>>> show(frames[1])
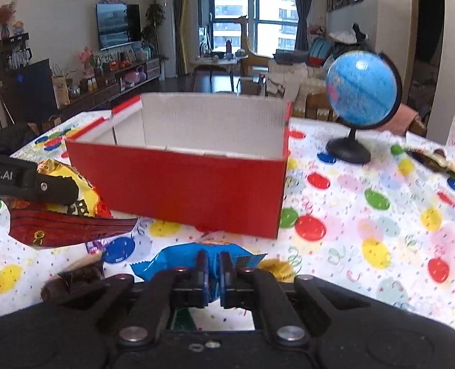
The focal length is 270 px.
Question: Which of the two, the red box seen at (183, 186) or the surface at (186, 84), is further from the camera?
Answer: the surface at (186, 84)

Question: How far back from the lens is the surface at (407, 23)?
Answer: 141.0cm

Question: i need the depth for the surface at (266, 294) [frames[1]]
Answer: 7.7cm

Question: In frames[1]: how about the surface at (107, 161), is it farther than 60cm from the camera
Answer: no

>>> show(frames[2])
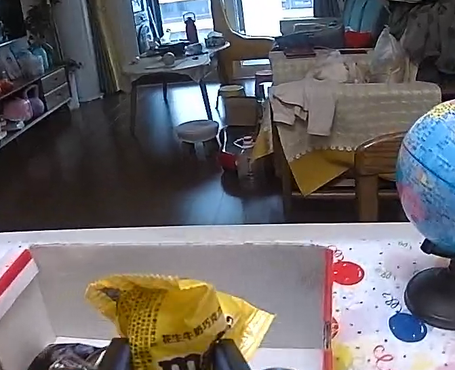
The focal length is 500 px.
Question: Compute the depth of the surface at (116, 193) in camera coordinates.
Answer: 268.6cm

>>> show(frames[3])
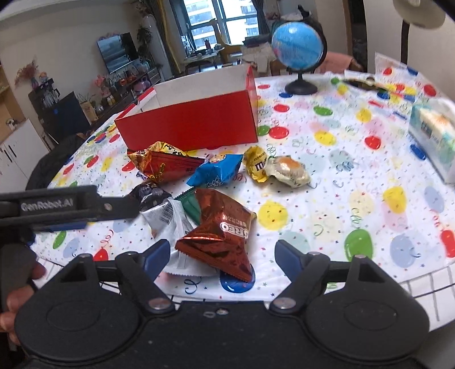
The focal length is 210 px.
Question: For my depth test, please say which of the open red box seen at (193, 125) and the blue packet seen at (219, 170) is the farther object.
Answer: the open red box

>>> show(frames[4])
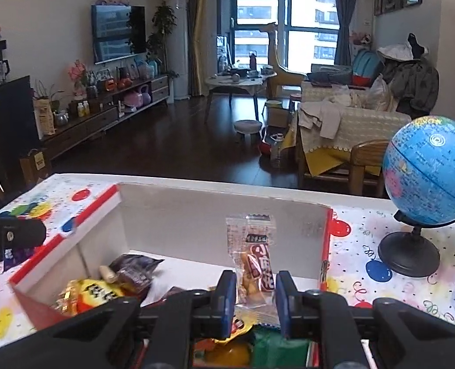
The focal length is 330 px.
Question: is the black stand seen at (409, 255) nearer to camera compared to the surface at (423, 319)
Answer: no

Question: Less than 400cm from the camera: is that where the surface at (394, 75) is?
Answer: yes

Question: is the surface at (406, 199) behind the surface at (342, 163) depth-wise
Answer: no

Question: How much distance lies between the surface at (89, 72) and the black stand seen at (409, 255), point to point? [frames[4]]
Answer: 347.9cm

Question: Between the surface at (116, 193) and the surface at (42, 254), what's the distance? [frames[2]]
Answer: 228.2cm

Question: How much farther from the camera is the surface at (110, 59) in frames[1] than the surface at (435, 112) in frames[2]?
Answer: 275.3cm

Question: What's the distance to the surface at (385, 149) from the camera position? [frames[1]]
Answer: 49.4cm

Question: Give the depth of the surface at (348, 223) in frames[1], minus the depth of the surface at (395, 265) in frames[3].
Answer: 16.0cm

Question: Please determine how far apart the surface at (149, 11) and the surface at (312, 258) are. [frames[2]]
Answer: 492.7cm

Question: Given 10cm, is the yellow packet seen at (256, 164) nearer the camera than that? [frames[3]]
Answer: no

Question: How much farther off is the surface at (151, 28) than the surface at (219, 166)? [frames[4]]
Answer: 156.9cm

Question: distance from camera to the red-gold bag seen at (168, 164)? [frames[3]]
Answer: 31.5cm

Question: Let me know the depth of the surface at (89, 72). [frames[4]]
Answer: 311.7cm

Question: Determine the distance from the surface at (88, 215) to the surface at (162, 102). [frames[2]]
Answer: 187.5cm

